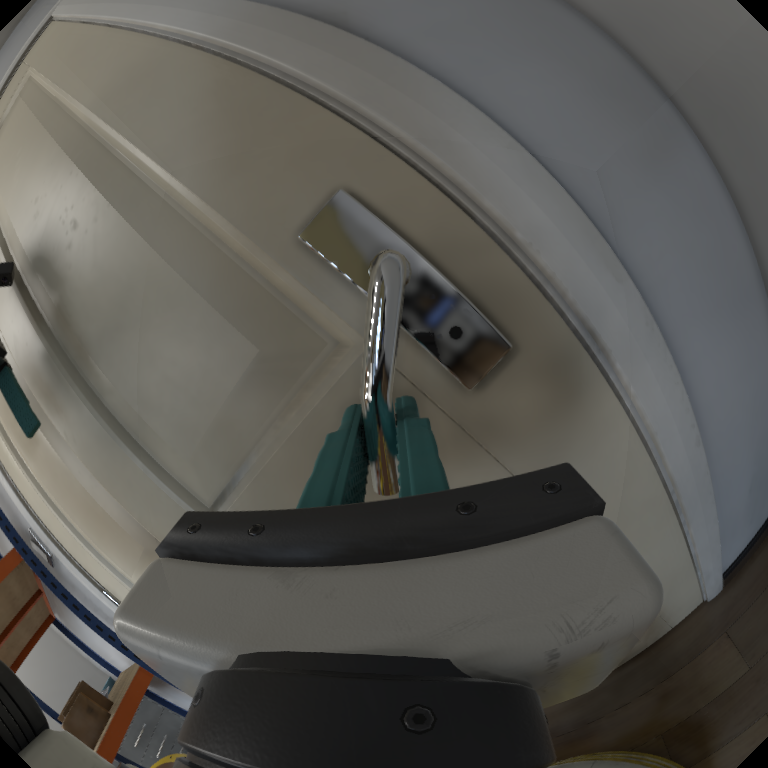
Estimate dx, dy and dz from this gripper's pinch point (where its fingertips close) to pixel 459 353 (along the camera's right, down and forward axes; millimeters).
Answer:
(48, -40, 9)

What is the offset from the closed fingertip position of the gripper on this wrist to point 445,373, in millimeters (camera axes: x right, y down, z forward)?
(41, -27, 18)

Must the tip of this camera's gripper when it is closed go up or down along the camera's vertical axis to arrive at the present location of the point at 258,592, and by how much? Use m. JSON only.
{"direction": "down", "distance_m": 0.019}

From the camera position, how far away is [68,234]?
6.85 inches

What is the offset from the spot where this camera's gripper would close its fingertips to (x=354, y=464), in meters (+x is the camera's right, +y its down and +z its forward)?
(-0.012, 0.012, -0.061)

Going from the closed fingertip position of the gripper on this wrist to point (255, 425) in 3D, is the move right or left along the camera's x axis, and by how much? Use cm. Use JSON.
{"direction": "left", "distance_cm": 10.0}

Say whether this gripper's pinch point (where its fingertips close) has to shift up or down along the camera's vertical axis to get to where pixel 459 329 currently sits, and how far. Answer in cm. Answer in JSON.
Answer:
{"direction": "up", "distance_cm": 5.4}

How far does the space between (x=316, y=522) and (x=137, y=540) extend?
402 mm

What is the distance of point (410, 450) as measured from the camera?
116 mm

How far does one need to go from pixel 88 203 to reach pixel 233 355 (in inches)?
9.19

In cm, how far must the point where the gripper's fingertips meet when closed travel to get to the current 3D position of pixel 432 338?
5.8

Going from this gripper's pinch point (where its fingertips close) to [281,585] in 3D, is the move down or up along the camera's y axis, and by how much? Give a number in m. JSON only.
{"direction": "down", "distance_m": 0.017}

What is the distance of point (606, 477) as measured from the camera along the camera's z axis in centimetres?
22.5

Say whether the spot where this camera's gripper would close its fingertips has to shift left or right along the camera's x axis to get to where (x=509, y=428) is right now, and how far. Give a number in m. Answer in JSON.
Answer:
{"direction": "right", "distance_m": 0.091}

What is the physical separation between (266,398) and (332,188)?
0.503 ft

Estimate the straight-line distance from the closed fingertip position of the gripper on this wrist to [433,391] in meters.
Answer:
0.042

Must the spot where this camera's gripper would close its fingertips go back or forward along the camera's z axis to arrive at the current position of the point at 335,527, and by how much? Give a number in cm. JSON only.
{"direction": "back", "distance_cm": 11.9}

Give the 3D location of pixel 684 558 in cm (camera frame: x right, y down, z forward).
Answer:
(47.1, 27.3, 27.3)

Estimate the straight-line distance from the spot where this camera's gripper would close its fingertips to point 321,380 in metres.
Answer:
0.054

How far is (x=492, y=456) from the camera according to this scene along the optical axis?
0.721 feet
